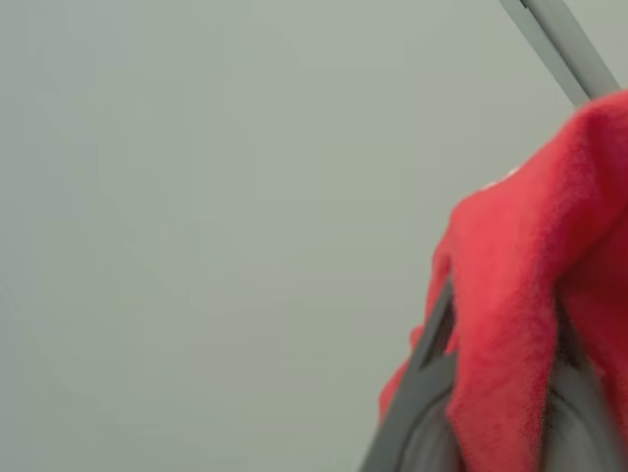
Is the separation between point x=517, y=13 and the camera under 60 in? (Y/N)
Y
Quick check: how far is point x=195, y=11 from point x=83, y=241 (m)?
~0.206 m
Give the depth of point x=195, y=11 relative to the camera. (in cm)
~52.1 cm
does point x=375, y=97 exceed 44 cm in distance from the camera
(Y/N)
Y
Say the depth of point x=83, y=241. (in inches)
~18.7 in
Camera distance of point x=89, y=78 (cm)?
~48.9 cm
